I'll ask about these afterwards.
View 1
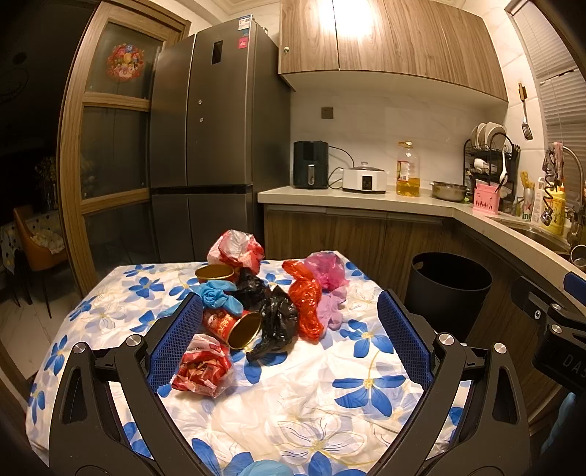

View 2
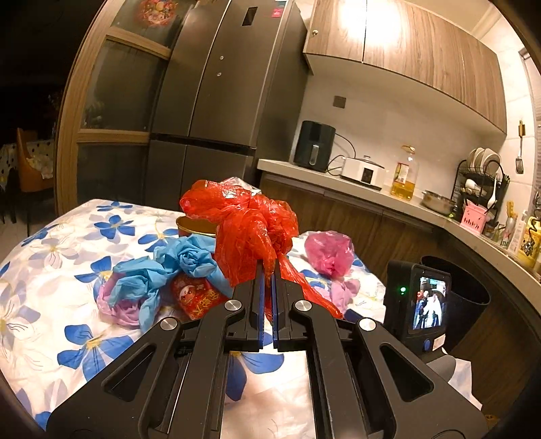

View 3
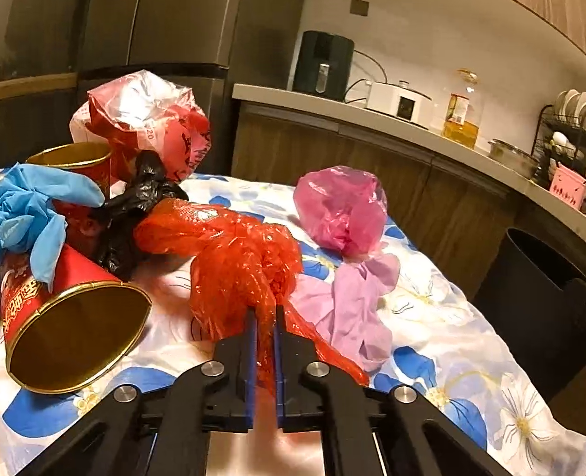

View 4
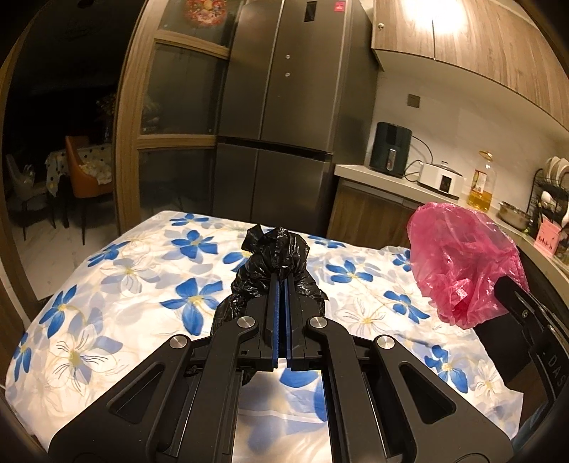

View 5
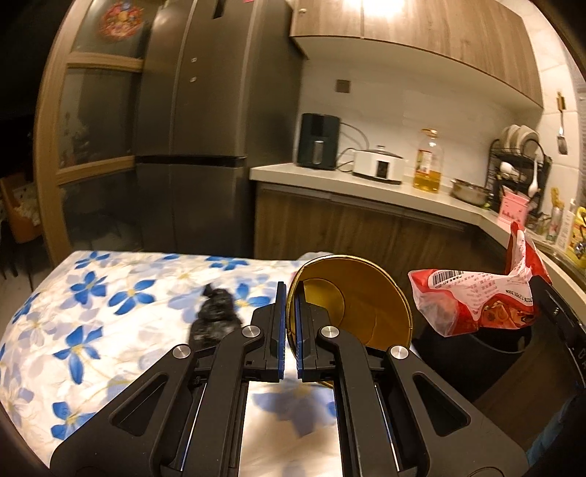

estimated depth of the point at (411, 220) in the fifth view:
0.772 metres
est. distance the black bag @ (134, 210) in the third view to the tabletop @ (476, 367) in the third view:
0.271 metres
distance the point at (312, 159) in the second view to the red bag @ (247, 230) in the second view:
1.104 metres
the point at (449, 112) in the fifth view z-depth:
0.963 metres
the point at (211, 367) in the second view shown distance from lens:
0.047 metres
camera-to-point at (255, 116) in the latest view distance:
0.824 metres
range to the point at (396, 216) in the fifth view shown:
0.788 metres
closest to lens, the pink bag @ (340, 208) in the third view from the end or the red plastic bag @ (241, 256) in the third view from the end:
the red plastic bag
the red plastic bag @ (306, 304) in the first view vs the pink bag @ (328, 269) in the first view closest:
the red plastic bag
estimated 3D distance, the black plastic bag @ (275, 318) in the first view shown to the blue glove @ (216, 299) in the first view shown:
0.097 metres
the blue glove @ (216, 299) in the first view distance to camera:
0.327 metres
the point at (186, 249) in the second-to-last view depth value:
0.382 metres
